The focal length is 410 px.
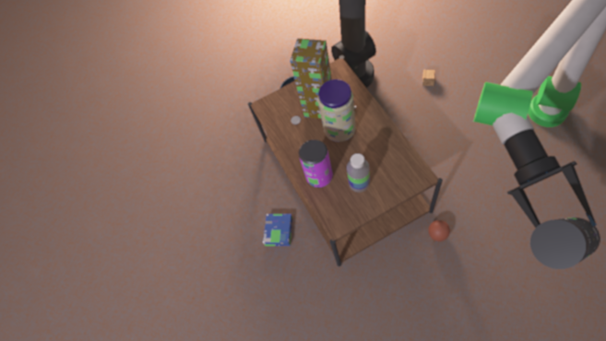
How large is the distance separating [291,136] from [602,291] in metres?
0.88

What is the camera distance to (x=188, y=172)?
1.34m

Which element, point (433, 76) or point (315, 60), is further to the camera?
point (433, 76)

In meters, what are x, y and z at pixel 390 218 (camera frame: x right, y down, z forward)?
(0.245, 0.135, 1.137)

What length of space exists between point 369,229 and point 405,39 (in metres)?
0.73

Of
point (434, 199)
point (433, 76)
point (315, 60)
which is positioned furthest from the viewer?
point (433, 76)

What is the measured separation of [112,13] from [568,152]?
5.798ft

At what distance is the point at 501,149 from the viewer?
1200 mm

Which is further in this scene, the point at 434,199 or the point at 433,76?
the point at 433,76

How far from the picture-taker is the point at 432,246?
109.5 centimetres

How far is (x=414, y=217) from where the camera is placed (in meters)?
1.13

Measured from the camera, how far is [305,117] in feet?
3.72

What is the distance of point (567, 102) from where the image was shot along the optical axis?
112.0 cm

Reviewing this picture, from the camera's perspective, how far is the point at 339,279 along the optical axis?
1094mm

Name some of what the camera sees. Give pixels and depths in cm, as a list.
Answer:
- jar (337, 110): 96.1 cm
- bottle (358, 173): 92.8 cm
- box (278, 229): 116.3 cm
- ball (439, 230): 105.8 cm

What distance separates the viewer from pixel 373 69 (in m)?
1.38

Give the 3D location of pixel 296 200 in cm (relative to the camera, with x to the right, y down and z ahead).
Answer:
(-1.8, 9.0, 123.0)

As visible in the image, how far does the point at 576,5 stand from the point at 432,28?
2.153ft
